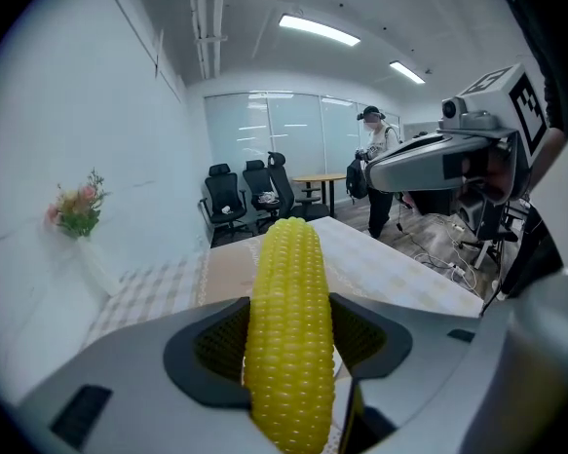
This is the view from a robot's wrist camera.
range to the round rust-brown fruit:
Round rust-brown fruit not found
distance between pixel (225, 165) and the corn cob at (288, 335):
2.43 m
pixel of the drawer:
Not in frame
